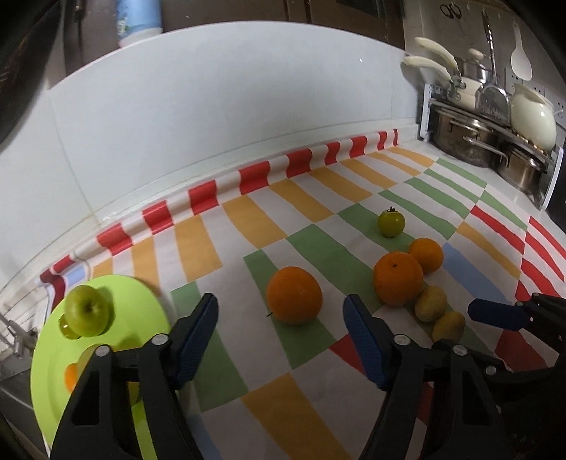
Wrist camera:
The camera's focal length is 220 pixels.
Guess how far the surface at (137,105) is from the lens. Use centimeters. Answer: The surface at (137,105) appears at a camera distance of 17.4 centimeters.
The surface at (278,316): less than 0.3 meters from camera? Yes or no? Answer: yes
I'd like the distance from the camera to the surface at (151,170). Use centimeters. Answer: The camera sees the surface at (151,170) at a depth of 22.9 centimeters.
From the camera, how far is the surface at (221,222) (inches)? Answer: The range from the camera to the surface at (221,222) is 10.1 inches.
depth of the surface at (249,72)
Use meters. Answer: In camera coordinates, the surface at (249,72) has a depth of 0.218 meters.
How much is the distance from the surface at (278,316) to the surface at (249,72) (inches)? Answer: Going straight from the surface at (278,316) to the surface at (249,72) covers 11.2 inches.
